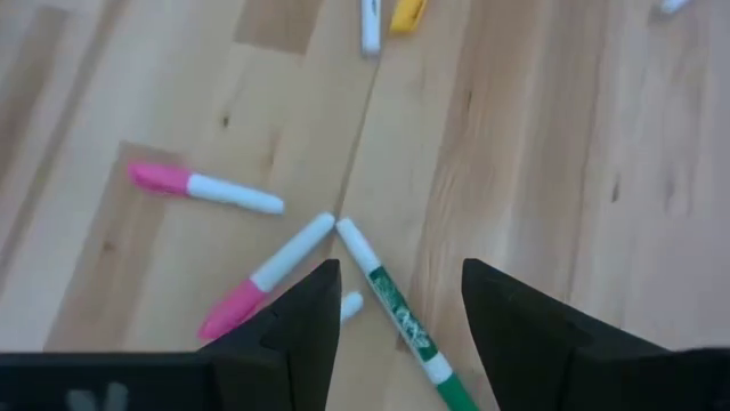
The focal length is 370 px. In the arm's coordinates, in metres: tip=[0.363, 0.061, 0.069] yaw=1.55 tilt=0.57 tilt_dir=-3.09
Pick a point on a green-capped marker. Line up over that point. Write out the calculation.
Green-capped marker: pixel (399, 314)
Going straight down, the gripper lands at: (394, 276)
Gap right in the image ≈ 0.002 m
Gap up in the image ≈ -0.018 m
Image right, in the arm's axes = (cos(yaw), sin(yaw)) = (cos(1.55), sin(1.55)) = (0.021, 1.000)
Image up, in the arm's axes = (-sin(yaw), cos(yaw)) = (-1.000, 0.021)
Move = gap right * image right + gap up * image up = 0.002 * (0.021, 1.000) + (-0.018) * (-1.000, 0.021) = (0.018, 0.002) m
Goal = tip + move = (0.363, 0.061) + (0.018, 0.002) = (0.381, 0.063) m
Length of the move = sqrt(0.018^2 + 0.002^2) = 0.018 m
Lined up to begin with (within 0.02 m)? 0.018 < 0.02, so yes
